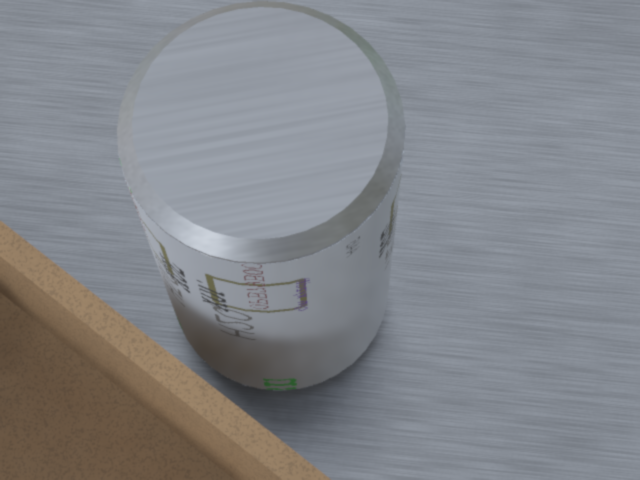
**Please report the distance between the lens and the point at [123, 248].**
42.6 centimeters

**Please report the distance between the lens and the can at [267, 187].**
30.0 centimeters

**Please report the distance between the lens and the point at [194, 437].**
37.8 centimeters

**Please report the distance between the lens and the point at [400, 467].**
40.0 centimeters

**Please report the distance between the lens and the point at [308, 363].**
38.1 centimeters

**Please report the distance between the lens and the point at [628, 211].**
42.8 centimeters

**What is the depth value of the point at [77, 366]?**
40.9 centimeters

